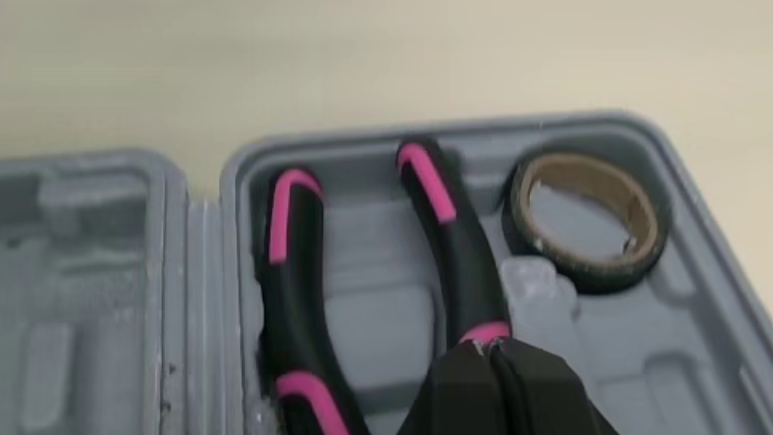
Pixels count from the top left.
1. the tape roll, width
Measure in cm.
The width of the tape roll is 4.2 cm.
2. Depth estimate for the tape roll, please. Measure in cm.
The camera's distance to the tape roll comes out to 17.0 cm.
